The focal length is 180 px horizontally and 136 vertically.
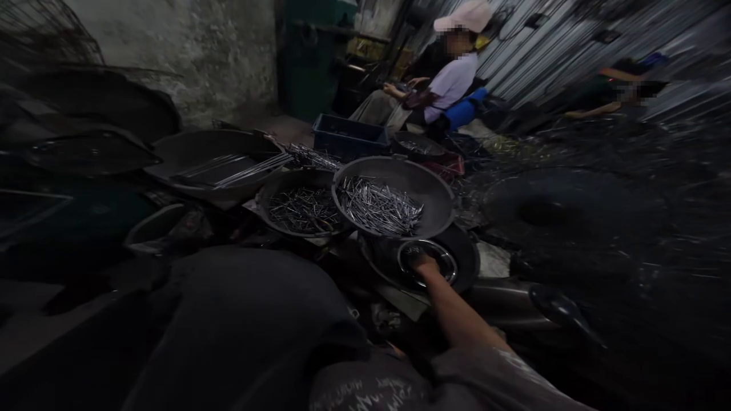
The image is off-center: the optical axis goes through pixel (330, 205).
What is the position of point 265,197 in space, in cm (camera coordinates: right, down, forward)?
(-23.3, -3.9, 64.1)

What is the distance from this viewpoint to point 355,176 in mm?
669

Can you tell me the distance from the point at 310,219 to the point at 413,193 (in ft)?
1.34

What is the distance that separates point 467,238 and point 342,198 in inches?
18.57

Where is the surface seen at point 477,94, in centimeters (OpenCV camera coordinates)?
(97.9, -98.6, 118.6)

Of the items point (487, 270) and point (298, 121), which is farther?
point (298, 121)

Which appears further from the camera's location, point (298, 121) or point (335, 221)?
point (298, 121)

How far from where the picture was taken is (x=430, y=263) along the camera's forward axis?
50.5 cm

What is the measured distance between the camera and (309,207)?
0.69m

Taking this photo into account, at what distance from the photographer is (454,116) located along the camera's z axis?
1.18m

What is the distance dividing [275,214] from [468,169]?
157.1 cm

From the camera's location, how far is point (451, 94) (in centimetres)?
117.2

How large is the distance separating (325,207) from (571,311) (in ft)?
2.26

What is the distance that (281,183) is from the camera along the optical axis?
72.5 centimetres

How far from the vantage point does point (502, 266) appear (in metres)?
0.68

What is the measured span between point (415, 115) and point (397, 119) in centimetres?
13.2

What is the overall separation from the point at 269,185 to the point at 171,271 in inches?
17.27

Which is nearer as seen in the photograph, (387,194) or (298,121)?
(387,194)

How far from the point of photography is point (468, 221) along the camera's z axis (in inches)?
46.60

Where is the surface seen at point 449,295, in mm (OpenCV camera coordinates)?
(256, 258, 382)

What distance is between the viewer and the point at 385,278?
1.653 ft
